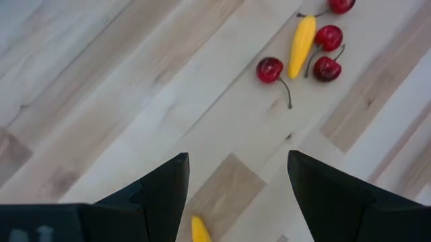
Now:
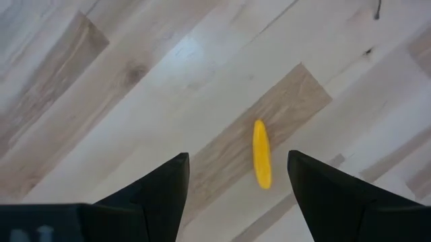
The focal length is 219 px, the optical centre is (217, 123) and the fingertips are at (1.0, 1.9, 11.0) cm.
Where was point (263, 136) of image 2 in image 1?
[202, 232]
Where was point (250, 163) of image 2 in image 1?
out of view
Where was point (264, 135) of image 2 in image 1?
[204, 231]
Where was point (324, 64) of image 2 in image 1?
[253, 151]
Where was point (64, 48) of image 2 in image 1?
out of view
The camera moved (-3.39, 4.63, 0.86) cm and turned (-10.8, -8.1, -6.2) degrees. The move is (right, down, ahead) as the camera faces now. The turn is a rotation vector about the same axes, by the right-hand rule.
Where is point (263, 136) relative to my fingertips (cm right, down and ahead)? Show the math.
Match in image 1: (202, 232)
Lens distortion: small
Corrected for the turn = (202, 232) rotated by (10.8, 8.1, 6.2) degrees = (224, 184)
Parallax in y = 184 − 136 = 48 px
Pixels from centre = 184 − 123 = 61 px
Depth = (focal length × move down − pixels from centre × move ahead) / parallax = (219 × 4.63 − 61 × 0.86) / 48 = (1013.97 − 52.46) / 48 = 961.51 / 48 = 20.0 cm
Right of the camera = (x − centre x) × depth / focal length = (263 − 217) × 20.0 / 219 = 4.2 cm
Down from the camera = (y − centre y) × depth / focal length = (136 − 123) × 20.0 / 219 = 1.2 cm
From the fingertips = (right, down, depth) − fingertips = (4.2, 1.2, 20.0) − (1.0, 1.9, 11.0) = (3.2, -0.7, 9.0) cm
Would the fingertips close on that exact spot? no
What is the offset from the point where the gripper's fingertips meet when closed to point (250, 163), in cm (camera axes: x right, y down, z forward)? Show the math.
Match in image 1: out of view, so can't triangulate
Depth by eye ≈ 21.0 cm
Right of the camera = (x − centre x) × depth / focal length = (250 − 217) × 21.0 / 219 = 3.2 cm
Down from the camera = (y − centre y) × depth / focal length = (163 − 123) × 21.0 / 219 = 3.8 cm
From the fingertips = (right, down, depth) − fingertips = (3.2, 3.8, 21.0) − (1.0, 1.9, 11.0) = (2.2, 1.9, 10.0) cm
Would the fingertips close on that exact spot? no
